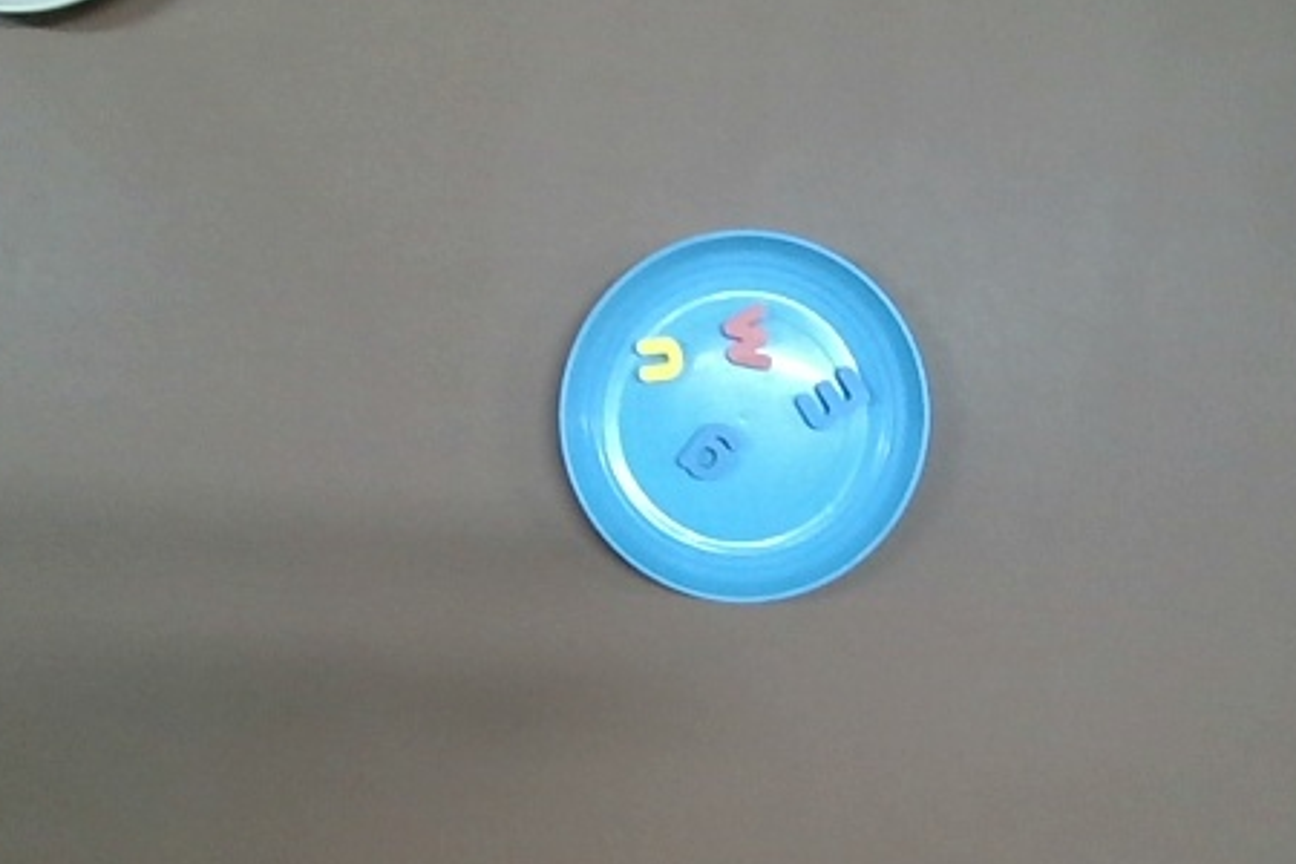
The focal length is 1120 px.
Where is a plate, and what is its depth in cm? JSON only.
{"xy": [741, 396], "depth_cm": 61.2}
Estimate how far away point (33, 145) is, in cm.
59.2
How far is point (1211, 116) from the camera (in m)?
0.604
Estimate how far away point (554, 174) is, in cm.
60.1
